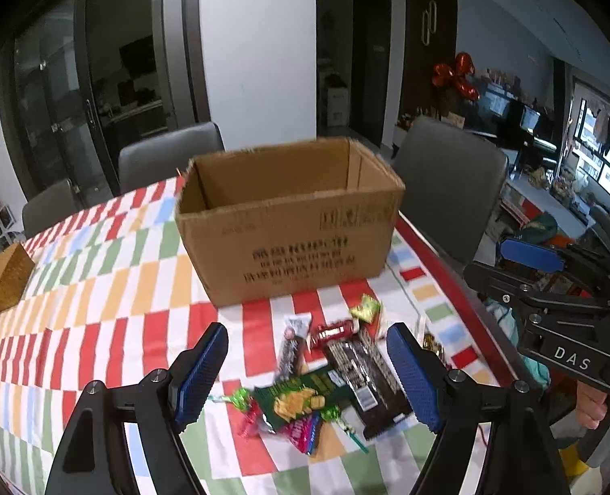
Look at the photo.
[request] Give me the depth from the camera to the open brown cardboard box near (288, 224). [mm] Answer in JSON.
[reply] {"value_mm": 235}
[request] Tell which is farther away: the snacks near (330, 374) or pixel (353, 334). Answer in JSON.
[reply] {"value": "pixel (353, 334)"}
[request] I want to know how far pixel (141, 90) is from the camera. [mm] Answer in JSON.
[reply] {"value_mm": 2377}
